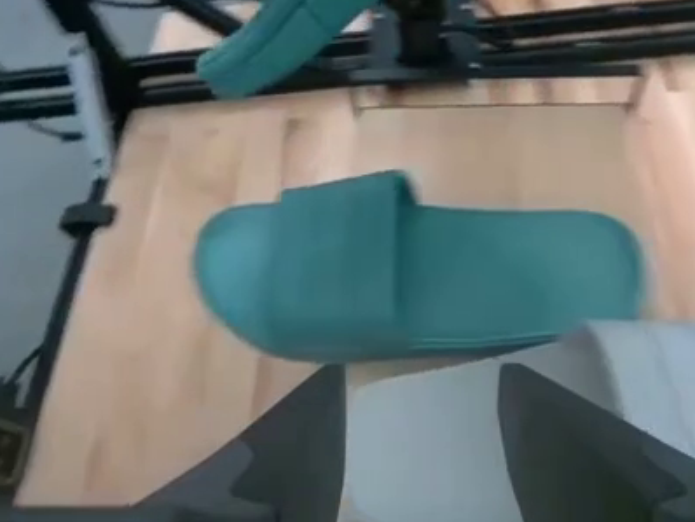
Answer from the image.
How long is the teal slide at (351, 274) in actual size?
roughly 25.4 centimeters

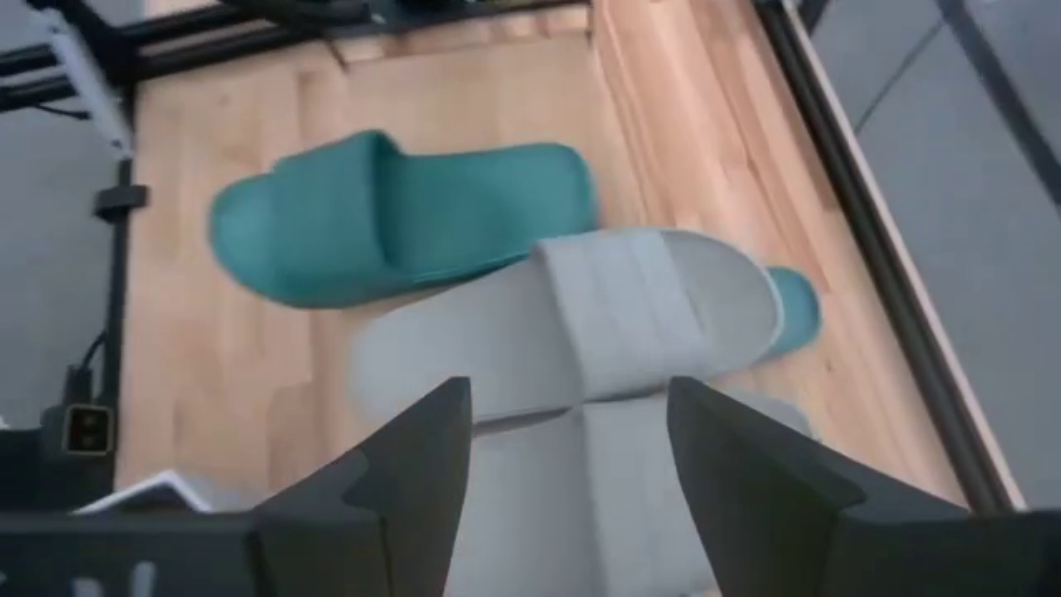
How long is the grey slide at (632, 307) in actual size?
roughly 25.6 centimeters

